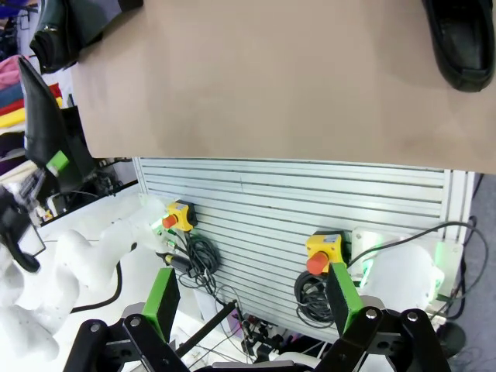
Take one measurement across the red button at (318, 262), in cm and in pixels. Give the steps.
Physical span ~ 4.8 cm
Edges: (309, 271), (326, 255)
Apparent span = sqrt((326 - 309)**2 + (271 - 255)**2) = 23 px
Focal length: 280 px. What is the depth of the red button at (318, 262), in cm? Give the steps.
Distance from the camera = focal length * physical span / apparent span = 280 * 4.8 / 23 = 58.4 cm
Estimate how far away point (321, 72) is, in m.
0.36
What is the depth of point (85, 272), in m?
0.69
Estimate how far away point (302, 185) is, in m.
0.61
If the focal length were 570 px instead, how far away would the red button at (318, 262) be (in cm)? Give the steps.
Distance from the camera = focal length * physical span / apparent span = 570 * 4.8 / 23 = 119.0 cm
